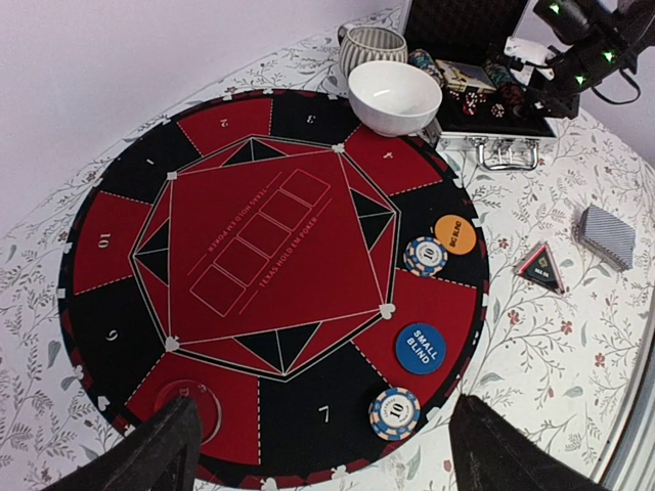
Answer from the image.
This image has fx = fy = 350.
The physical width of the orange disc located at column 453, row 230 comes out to 50 millimeters.
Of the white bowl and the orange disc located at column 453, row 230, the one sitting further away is the white bowl.
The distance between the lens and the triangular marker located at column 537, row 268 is 345 millimeters.
